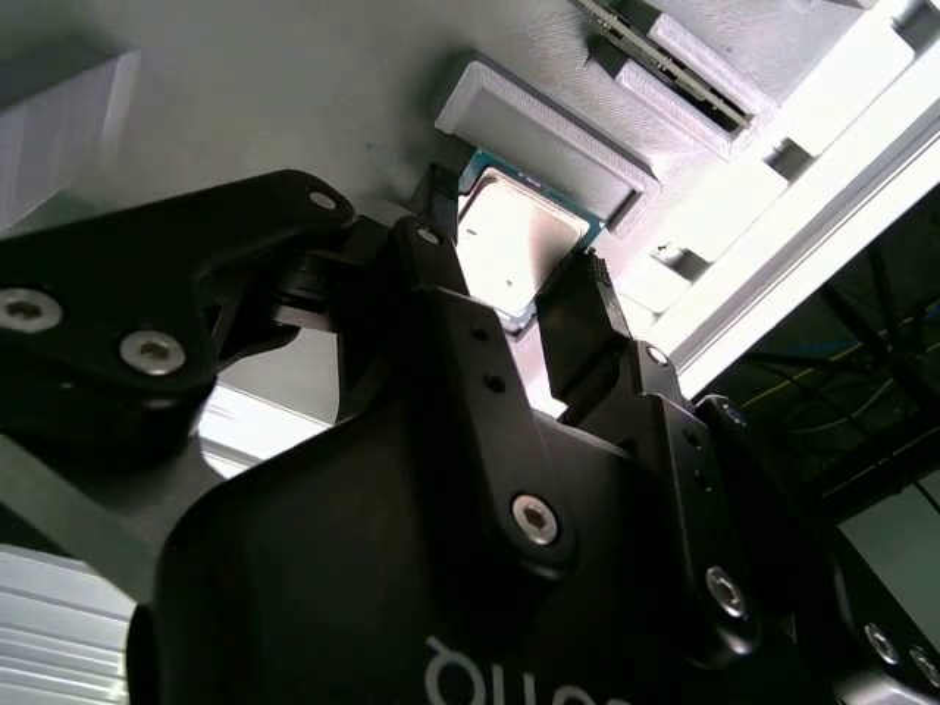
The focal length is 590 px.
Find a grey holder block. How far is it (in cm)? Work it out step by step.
Position in the image: (491, 109)
Opposite edges: (453, 88), (649, 205)
Span in the image = √((649 − 453)² + (205 − 88)²) = 228 px
Actual span ≈ 5.7 cm
Depth = focal length × actual span / span in the image = 590 × 5.7 / 228 = 14.8 cm
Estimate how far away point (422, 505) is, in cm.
7.2
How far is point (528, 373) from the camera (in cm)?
20.1
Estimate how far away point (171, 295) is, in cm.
7.3
